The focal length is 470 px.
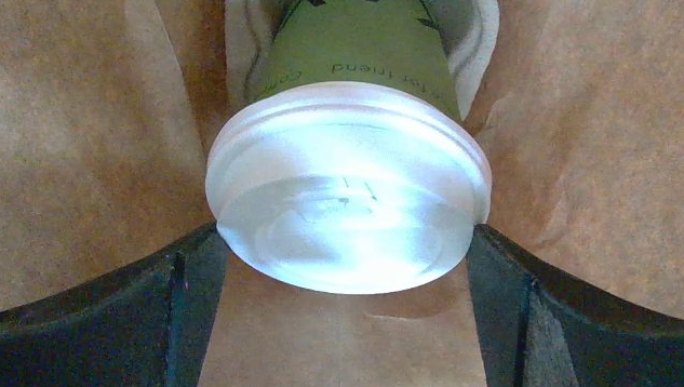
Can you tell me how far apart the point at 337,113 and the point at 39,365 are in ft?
0.26

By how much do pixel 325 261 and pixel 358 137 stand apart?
4.6 cm

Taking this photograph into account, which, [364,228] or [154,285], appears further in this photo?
[364,228]

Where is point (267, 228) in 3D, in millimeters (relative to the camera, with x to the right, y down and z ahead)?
(-21, 10, 137)

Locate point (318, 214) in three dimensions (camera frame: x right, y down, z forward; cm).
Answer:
(-0.6, 0.6, 13.1)

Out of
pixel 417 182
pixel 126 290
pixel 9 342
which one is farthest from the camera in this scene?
pixel 417 182

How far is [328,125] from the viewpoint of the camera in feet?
0.39

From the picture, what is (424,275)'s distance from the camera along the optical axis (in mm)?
148

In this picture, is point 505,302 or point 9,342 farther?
point 505,302

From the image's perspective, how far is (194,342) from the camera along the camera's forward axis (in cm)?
11.9

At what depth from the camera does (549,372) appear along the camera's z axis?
0.08m

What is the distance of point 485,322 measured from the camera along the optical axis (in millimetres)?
123

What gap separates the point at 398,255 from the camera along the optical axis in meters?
0.14

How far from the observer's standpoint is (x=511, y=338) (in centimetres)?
10.1

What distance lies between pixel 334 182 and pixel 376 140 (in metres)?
0.01

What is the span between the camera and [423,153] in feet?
0.40

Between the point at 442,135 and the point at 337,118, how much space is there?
2.9 cm
